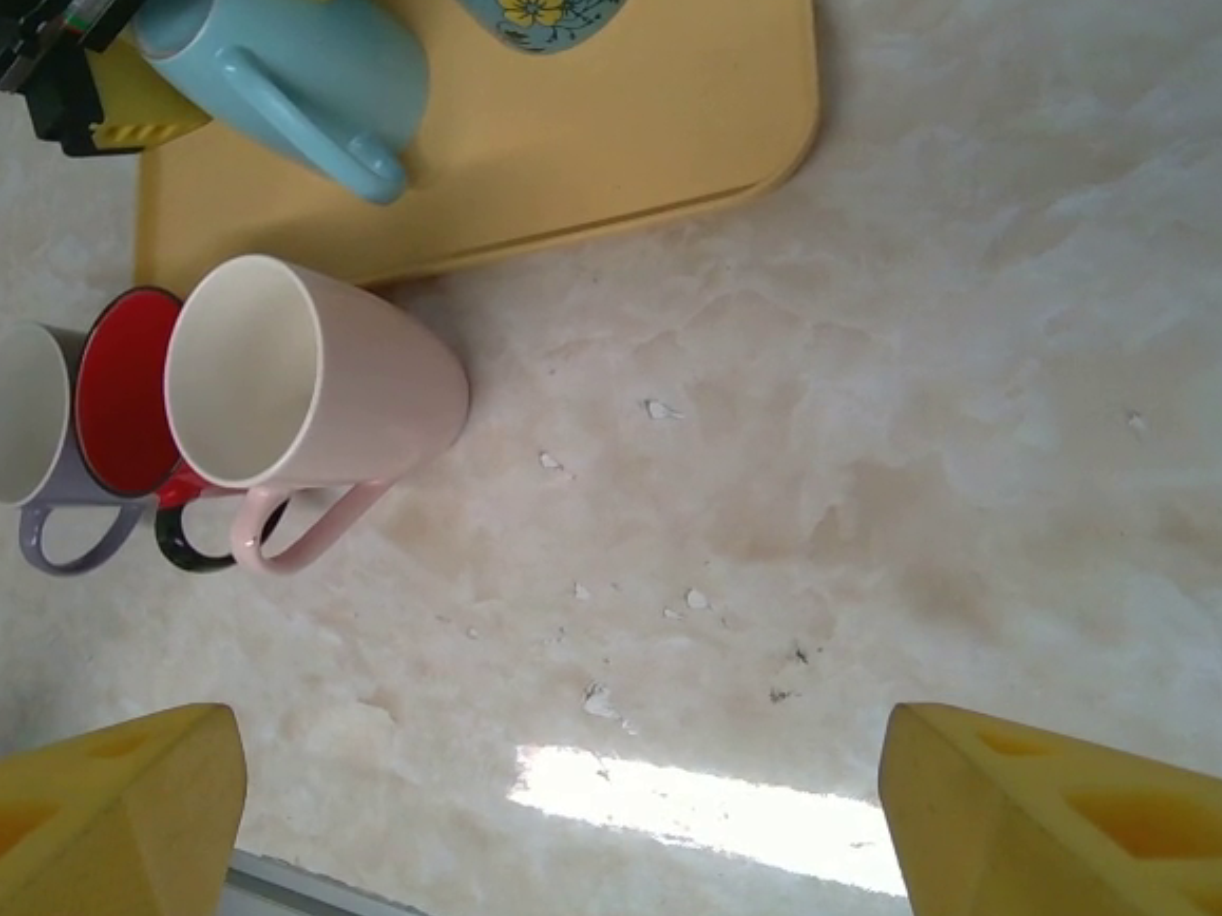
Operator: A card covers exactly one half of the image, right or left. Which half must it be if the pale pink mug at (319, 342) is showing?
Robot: right
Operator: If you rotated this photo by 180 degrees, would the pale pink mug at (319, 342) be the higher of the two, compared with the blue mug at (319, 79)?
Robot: yes
